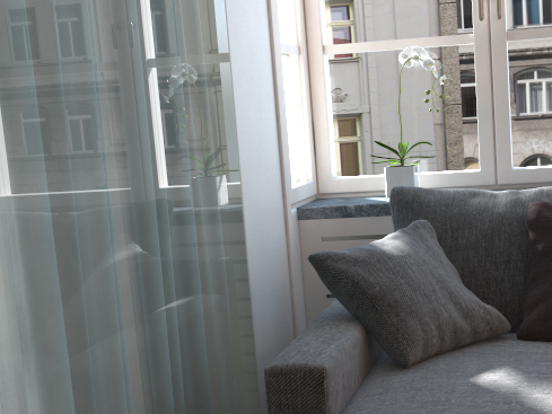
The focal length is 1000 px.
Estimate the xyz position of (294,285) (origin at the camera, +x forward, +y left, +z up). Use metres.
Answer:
(3.44, -0.06, -0.27)

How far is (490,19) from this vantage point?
11.9 feet

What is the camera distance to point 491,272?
3.00 m

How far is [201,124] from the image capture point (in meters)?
2.66

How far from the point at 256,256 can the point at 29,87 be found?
1.35m

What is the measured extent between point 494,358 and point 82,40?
1374 millimetres

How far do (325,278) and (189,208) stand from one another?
19.1 inches

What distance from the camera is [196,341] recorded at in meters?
2.53

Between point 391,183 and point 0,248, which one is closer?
point 0,248

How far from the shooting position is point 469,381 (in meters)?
2.46

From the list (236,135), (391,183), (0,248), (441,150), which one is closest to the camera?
(0,248)

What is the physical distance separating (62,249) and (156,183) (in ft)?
1.59

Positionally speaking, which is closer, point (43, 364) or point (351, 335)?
point (43, 364)

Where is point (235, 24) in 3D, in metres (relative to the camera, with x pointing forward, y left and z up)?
(3.00, 0.11, 0.53)

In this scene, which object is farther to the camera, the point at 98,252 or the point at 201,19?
the point at 201,19

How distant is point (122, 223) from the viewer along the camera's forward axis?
2.15m

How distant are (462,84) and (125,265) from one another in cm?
5948

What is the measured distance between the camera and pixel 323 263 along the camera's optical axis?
2.81 metres

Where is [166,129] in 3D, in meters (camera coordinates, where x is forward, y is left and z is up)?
(2.42, 0.26, 0.18)

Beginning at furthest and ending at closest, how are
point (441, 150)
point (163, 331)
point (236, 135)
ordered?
point (441, 150)
point (236, 135)
point (163, 331)

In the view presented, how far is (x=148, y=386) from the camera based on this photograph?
2226mm

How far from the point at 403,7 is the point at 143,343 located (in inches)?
2351

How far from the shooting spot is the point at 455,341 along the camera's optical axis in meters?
2.78
